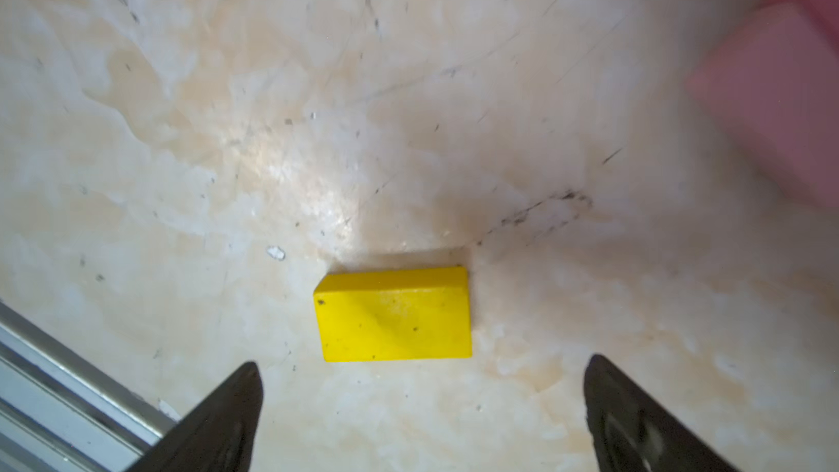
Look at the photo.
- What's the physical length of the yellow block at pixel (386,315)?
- It's 60 millimeters long.
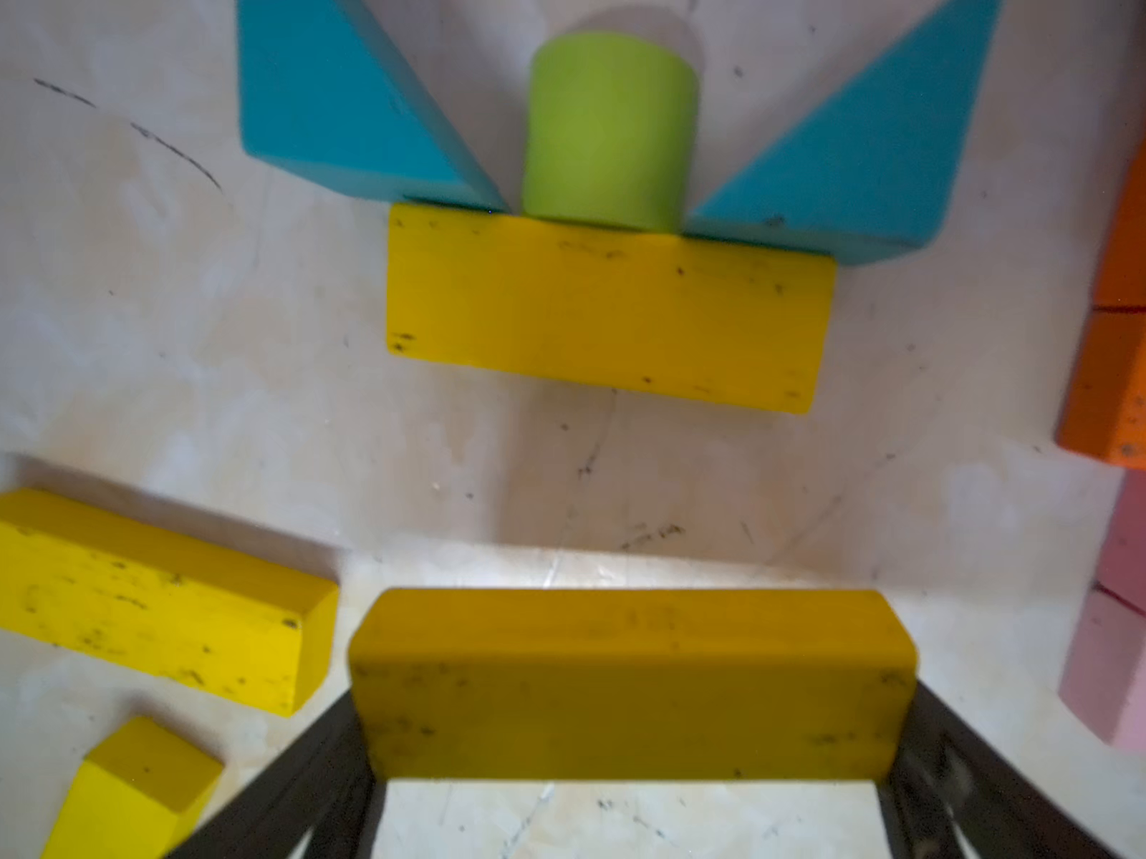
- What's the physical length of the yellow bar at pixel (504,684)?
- It's 90 millimeters long.
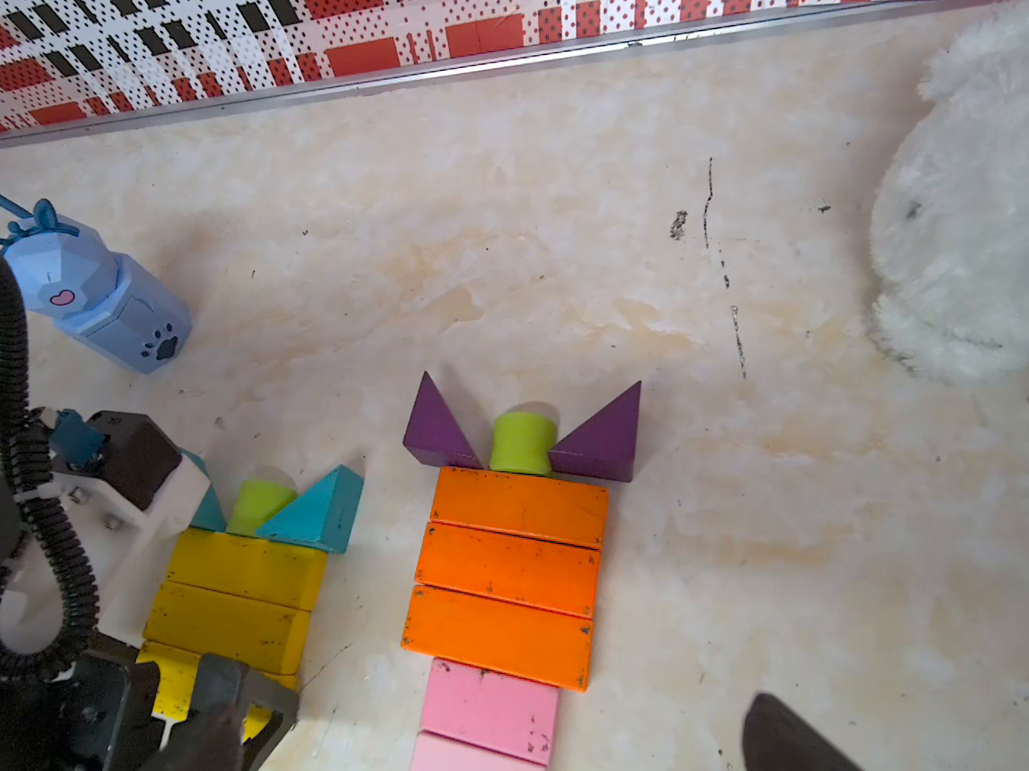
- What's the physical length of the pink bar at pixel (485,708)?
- It's 59 millimeters long.
